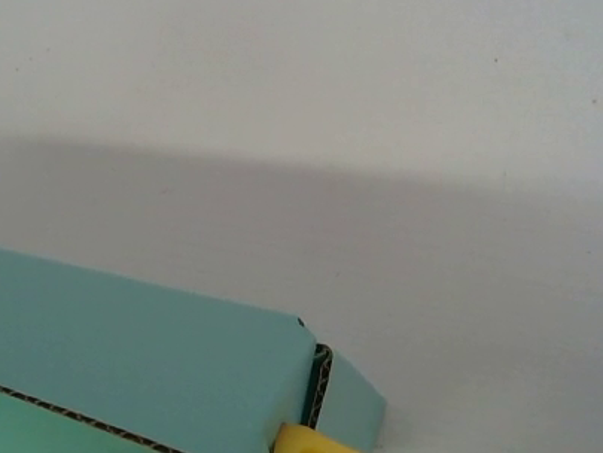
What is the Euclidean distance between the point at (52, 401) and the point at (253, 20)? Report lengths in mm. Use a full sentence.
The distance separating the point at (52, 401) and the point at (253, 20) is roughly 218 mm.
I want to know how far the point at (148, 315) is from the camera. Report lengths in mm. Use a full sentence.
Measured from the camera, the point at (148, 315) is 100 mm away.
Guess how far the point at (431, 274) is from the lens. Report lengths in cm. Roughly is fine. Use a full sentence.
Seen from the camera, the point at (431, 274) lies at a depth of 21 cm.
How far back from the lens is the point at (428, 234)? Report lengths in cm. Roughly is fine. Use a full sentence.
Measured from the camera, the point at (428, 234) is 21 cm away.
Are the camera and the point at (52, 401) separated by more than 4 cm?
yes
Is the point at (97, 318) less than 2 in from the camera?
no
